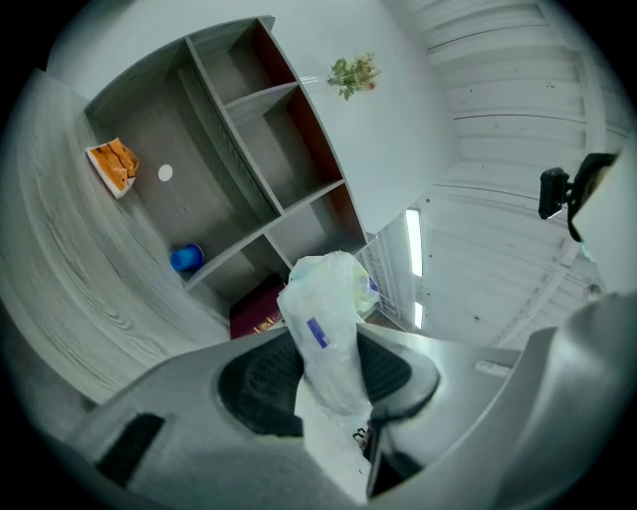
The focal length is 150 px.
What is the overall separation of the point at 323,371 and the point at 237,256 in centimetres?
49.0

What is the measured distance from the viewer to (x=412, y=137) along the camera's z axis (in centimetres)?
64.7

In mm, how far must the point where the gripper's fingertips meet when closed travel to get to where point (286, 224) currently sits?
457

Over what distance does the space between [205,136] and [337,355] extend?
0.586m

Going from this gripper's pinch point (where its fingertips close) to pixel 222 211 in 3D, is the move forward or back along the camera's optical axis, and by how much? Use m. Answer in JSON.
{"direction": "forward", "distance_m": 0.303}

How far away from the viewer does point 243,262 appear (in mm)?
487

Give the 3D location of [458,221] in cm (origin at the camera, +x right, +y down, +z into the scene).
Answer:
(134.9, -30.9, 114.9)

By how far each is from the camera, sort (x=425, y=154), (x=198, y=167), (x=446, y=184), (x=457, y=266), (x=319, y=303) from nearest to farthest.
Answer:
(x=319, y=303), (x=198, y=167), (x=425, y=154), (x=446, y=184), (x=457, y=266)

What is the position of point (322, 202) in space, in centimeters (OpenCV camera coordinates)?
(0.9, -19.3, 55.5)

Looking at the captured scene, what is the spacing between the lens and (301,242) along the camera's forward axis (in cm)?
57.2

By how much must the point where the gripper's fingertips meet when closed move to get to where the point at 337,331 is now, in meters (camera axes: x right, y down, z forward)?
(0.002, -0.007, -0.028)

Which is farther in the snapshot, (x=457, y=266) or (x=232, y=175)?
(x=457, y=266)

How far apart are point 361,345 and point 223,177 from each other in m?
0.522

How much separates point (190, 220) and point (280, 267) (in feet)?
1.132

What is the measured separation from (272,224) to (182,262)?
27.7 cm

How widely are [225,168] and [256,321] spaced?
46.5cm

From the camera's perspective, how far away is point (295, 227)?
1.770 ft

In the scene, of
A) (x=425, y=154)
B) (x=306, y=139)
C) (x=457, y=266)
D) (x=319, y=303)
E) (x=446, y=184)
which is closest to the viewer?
(x=319, y=303)

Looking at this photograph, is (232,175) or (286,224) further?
(286,224)

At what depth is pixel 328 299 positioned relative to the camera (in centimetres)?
8.8

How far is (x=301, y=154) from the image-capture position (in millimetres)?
462

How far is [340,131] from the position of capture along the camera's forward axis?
0.481 m

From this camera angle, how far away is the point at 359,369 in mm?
77

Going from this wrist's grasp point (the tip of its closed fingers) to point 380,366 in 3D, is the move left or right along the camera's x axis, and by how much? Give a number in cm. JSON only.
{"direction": "right", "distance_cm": 2.4}

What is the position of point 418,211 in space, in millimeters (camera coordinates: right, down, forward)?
(1113, -472, 1500)

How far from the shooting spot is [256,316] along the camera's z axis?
41.2 centimetres
